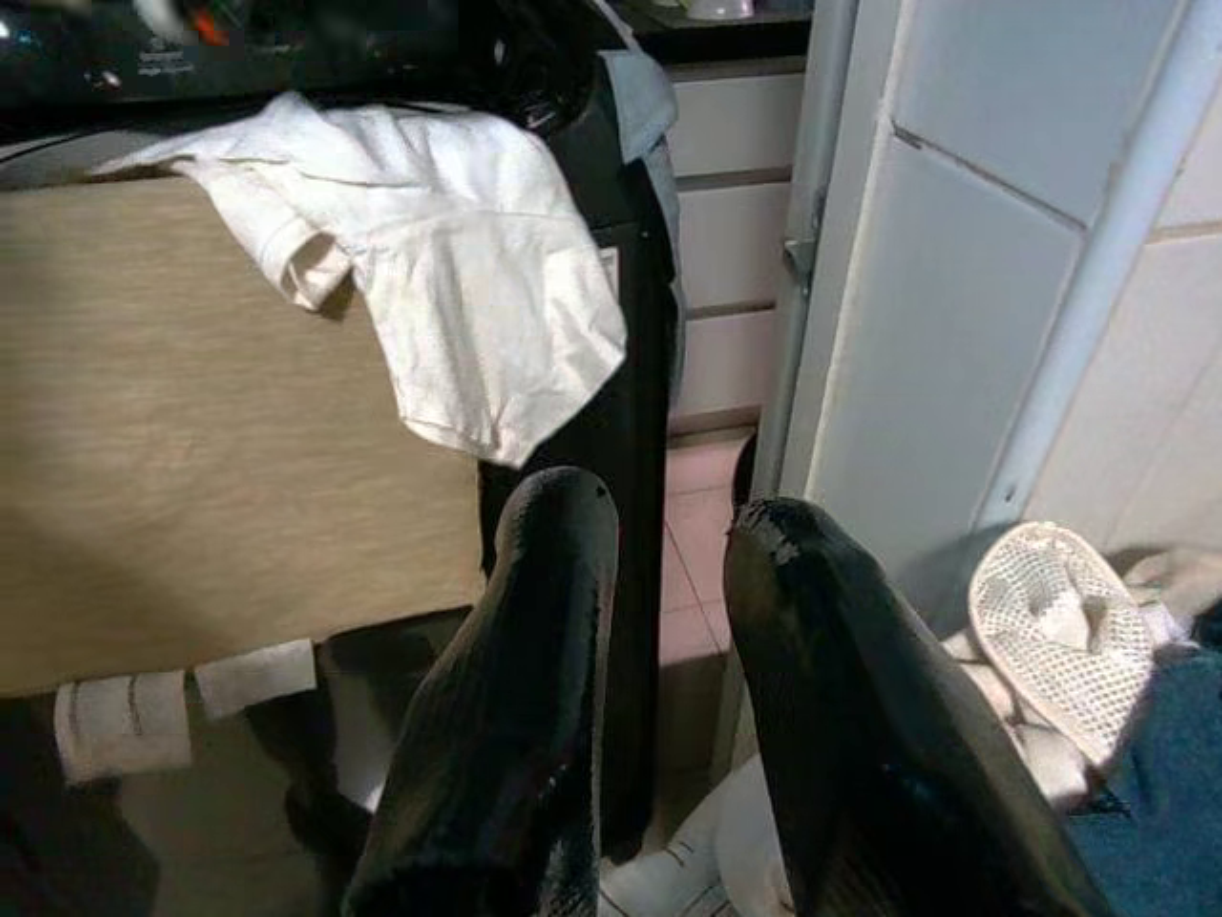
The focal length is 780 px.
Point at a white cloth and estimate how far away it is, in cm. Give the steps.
Position in the image: (455, 228)
Endpoints: (264, 110), (600, 387)
Size in pixels = √((600 − 264)² + (387 − 110)²) = 435 px
Real size ≈ 19.7 cm
Depth = focal length × real size ÷ size in pixels = 780 × 19.7 ÷ 435 = 35.3 cm
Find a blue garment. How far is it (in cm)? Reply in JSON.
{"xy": [1148, 835], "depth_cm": 20.0}
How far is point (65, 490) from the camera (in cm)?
39.7
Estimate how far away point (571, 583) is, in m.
0.072
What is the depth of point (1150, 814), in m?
0.203
